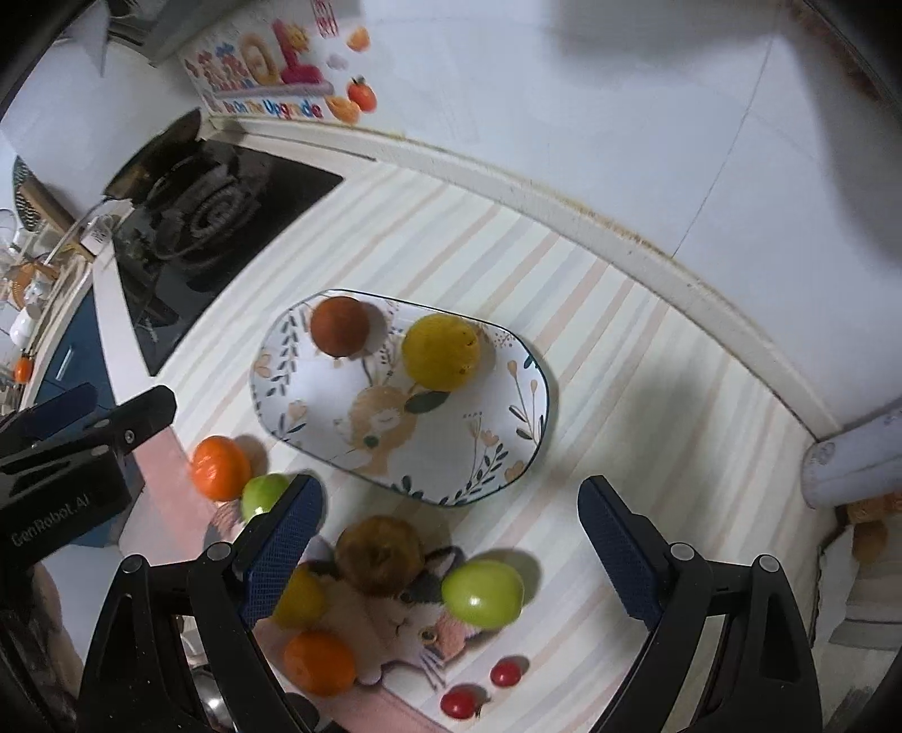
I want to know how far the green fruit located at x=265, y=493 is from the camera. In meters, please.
0.241 m.
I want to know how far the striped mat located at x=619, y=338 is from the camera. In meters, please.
0.311 m.
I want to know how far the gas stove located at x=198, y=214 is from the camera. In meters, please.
0.431 m.
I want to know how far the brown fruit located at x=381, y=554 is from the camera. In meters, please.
0.215 m.
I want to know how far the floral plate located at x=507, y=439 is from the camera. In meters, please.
0.277 m.
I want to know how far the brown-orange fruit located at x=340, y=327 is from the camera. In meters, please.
0.279 m.
